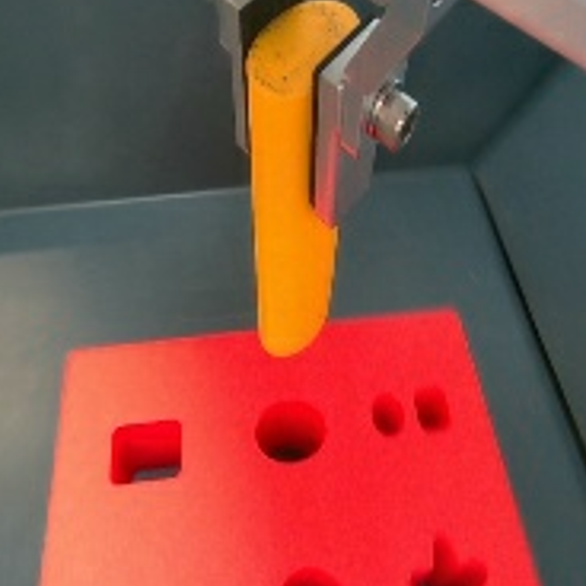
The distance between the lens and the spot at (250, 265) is 37.2 centimetres.
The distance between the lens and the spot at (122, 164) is 37.6 centimetres.
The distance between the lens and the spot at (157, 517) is 24.0 centimetres.
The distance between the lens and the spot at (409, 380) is 28.2 centimetres.
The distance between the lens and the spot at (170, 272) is 36.4 centimetres.
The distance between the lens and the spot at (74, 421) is 25.8 centimetres.
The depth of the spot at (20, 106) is 33.7 centimetres.
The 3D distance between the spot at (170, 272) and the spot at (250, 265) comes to 5.9 centimetres.
